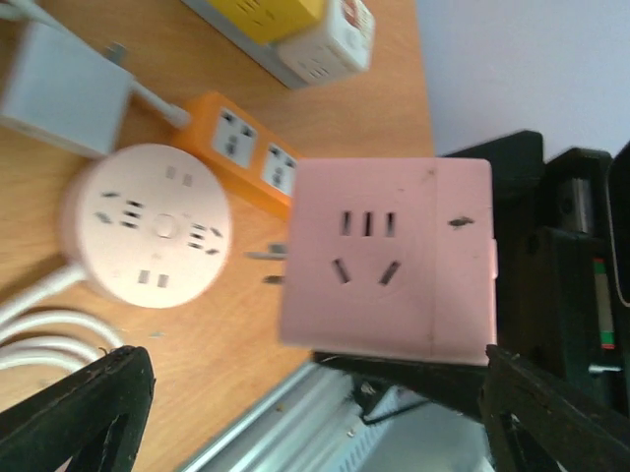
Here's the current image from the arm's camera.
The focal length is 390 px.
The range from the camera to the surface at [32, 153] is 0.205 m.
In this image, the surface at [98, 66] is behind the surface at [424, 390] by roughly 0.078 m.
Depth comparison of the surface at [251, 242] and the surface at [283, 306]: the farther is the surface at [251, 242].
